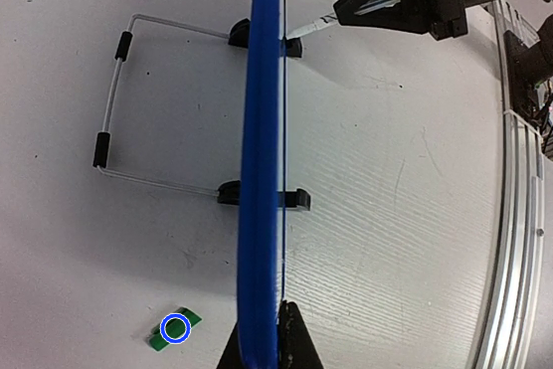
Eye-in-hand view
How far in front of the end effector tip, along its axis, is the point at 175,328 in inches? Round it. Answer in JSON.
{"estimate_in": 3}
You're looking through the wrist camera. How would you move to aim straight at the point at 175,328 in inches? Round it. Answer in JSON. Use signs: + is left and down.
{"left_in": 3, "down_in": 5}
